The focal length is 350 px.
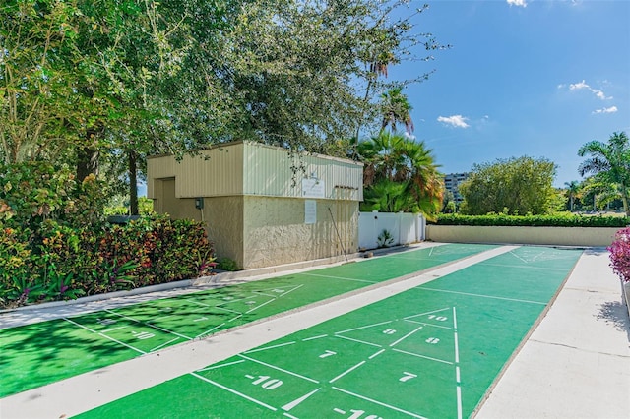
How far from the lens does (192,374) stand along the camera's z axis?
361 centimetres

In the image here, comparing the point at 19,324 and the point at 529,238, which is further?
the point at 529,238

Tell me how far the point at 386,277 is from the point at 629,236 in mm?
4984

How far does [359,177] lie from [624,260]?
8832mm

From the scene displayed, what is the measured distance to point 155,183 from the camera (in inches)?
465

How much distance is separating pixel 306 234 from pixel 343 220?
215 centimetres

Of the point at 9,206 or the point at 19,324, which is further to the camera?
the point at 9,206

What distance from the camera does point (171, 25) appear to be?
247 inches

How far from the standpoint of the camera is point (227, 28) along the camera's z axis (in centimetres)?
712

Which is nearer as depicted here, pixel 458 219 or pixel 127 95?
pixel 127 95

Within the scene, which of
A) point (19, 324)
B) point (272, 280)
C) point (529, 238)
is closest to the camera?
point (19, 324)

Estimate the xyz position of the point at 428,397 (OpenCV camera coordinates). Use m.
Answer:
(1.02, 1.69, 3.15)

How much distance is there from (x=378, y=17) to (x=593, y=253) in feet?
46.1

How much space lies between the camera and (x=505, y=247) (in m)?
18.0

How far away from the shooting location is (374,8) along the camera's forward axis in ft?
26.8

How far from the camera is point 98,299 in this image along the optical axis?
6672 mm

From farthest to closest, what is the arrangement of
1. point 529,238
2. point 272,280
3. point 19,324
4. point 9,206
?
point 529,238
point 272,280
point 9,206
point 19,324

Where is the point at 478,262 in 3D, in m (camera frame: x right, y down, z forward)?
(5.92, 1.90, 12.72)

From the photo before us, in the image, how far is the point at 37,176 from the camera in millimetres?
6523

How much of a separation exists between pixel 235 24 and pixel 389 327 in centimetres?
640

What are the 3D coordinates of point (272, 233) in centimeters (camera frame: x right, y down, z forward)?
(-127, 72, 1044)

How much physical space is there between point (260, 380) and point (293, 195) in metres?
7.76

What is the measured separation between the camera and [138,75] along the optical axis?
559cm
